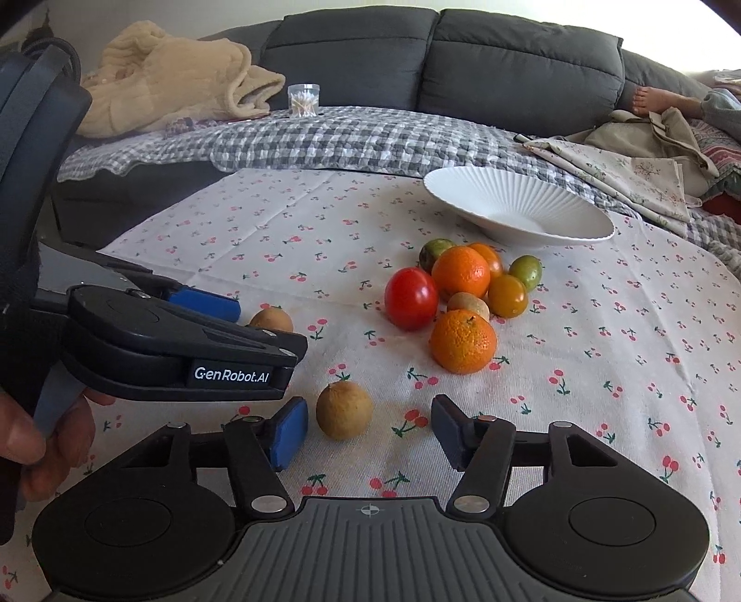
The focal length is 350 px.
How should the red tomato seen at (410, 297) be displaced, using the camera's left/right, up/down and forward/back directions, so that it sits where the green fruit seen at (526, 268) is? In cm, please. Right: 9.7cm, up: 2.7cm and forward: 4.2cm
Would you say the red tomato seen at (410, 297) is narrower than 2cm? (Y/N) N
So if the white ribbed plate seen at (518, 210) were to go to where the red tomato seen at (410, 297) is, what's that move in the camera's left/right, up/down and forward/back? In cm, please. Left: 15.5cm, down: 12.0cm and back: 17.1cm
